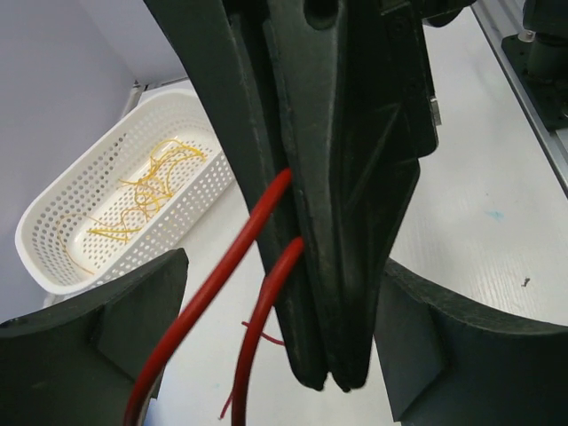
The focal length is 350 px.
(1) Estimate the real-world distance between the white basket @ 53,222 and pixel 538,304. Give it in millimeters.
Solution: 676 mm
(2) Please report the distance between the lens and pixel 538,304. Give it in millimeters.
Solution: 348 mm
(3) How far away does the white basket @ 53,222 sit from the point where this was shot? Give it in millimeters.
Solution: 562 mm
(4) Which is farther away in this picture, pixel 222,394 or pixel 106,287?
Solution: Pixel 222,394
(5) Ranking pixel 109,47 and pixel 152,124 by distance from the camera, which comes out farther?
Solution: Pixel 109,47
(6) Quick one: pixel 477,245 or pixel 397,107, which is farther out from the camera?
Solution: Pixel 477,245
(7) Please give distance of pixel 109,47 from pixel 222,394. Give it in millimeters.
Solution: 779 mm
